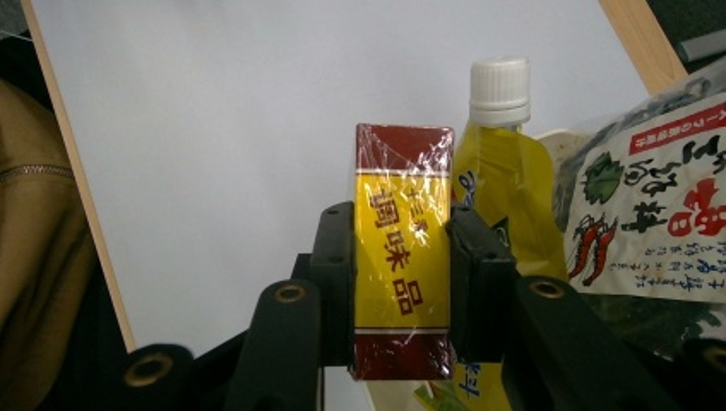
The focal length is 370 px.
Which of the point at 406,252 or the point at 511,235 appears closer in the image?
the point at 406,252

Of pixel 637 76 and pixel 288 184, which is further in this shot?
pixel 637 76

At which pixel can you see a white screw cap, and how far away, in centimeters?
(500,91), 12.4 centimeters

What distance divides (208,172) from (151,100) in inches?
3.18

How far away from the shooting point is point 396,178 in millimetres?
94

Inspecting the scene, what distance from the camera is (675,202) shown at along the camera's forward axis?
170 mm

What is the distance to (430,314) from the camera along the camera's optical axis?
93 millimetres

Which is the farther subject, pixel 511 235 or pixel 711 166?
pixel 711 166

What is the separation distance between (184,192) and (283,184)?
8.0 centimetres

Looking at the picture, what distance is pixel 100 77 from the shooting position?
314mm

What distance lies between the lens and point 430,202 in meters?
0.094

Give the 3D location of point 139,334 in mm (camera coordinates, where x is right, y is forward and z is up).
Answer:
(-169, 280, -98)

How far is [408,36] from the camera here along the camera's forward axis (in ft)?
1.148

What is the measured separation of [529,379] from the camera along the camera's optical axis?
65mm

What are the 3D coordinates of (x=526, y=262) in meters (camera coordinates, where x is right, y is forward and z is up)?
(0.055, 0.125, -0.019)

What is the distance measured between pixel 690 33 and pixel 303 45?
1524 mm

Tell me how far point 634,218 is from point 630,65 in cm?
26.7

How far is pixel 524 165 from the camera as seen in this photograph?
0.119 meters
